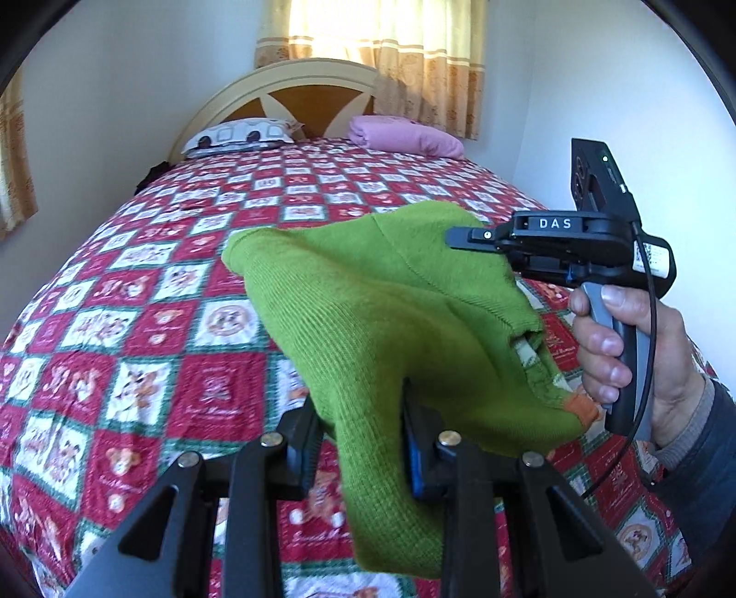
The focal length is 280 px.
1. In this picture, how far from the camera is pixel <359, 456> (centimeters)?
From the viewpoint of this photo, pixel <359, 456> is 8.1 centimeters away.
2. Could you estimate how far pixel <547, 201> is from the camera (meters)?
From the lens, pixel <547, 201> is about 1.596 meters away.
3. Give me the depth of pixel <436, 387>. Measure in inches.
From where the picture was taken, pixel <436, 387> is about 5.1 inches away.
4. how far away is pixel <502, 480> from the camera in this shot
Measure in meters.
The camera is separated from pixel <502, 480> by 0.062 meters.
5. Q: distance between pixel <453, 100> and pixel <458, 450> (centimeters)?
Going straight from pixel <453, 100> to pixel <458, 450> covers 196.5 centimeters.
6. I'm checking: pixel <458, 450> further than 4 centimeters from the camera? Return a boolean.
True
